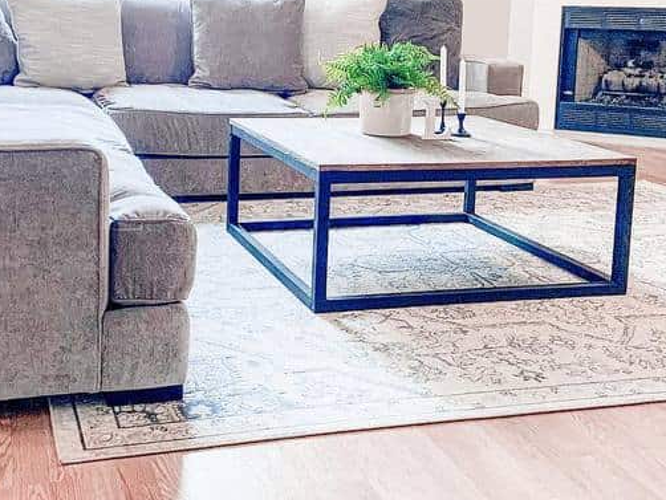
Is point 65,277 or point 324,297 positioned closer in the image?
point 65,277

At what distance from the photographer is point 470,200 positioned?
3.86 meters

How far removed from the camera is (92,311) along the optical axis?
2061 mm

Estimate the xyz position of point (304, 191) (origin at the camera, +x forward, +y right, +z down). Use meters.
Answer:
(4.16, -0.12, -0.24)

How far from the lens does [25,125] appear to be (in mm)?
2879

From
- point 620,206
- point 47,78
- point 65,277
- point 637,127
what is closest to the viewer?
point 65,277

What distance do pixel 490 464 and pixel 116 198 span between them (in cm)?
96

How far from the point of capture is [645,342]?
106 inches

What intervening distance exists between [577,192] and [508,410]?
99.6 inches

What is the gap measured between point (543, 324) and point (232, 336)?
84 centimetres

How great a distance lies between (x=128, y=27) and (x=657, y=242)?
242 cm

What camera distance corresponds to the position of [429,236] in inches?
146

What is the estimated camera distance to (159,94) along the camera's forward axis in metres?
4.16

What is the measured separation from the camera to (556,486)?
1.93 metres

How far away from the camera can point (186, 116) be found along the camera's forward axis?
154 inches

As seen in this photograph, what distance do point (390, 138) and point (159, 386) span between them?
1325 mm

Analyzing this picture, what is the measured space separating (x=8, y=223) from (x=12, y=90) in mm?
2257

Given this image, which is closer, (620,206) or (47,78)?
(620,206)

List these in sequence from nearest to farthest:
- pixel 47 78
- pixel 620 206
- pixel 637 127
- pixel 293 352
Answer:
pixel 293 352, pixel 620 206, pixel 47 78, pixel 637 127

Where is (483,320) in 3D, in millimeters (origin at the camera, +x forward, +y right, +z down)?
(2819, 408, 188)

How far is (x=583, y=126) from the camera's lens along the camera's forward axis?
645cm

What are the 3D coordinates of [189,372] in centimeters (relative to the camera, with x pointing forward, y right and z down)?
(238, -33, 28)

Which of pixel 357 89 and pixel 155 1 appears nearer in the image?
pixel 357 89
